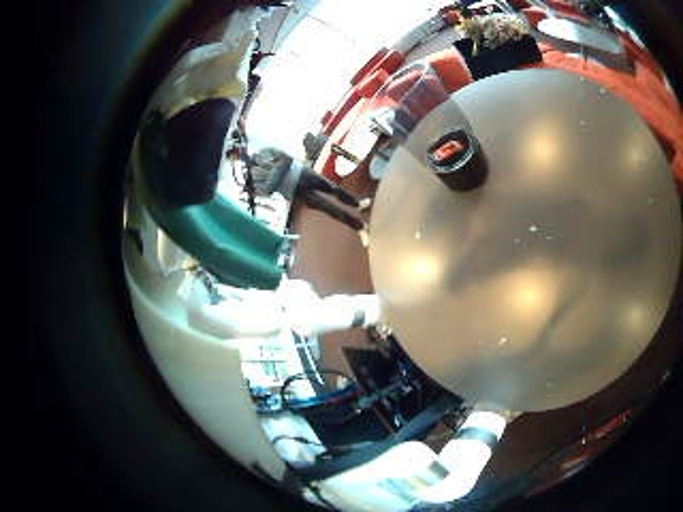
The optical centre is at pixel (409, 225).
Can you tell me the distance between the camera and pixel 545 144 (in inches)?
9.99

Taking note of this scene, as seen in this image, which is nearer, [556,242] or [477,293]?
[556,242]

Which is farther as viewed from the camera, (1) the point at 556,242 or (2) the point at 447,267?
(2) the point at 447,267

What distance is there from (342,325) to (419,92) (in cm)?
49.9

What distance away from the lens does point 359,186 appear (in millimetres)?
2275

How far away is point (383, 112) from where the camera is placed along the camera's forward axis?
0.19 m

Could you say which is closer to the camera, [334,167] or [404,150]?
[404,150]

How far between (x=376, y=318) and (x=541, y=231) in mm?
476

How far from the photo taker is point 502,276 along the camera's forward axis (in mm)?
266

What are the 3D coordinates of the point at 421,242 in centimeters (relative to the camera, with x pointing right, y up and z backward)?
(2.9, -4.2, -40.3)

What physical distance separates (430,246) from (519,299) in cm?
22.5

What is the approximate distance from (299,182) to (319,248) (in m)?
1.77

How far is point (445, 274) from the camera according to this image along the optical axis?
34.1cm

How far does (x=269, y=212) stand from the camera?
3.62 m

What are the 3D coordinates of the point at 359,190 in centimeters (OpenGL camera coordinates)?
(-73.5, 50.5, -224.0)

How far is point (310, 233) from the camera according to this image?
3.19 metres

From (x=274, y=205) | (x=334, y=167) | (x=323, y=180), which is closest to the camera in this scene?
(x=323, y=180)

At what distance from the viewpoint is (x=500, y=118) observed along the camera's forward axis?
1.094 feet

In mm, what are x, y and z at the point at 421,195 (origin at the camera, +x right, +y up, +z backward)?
(32, 85, -441)

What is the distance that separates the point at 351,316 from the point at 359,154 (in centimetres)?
147.8

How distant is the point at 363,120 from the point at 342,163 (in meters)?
0.60

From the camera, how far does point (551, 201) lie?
0.23 meters

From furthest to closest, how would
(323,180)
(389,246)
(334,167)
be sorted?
(334,167)
(323,180)
(389,246)
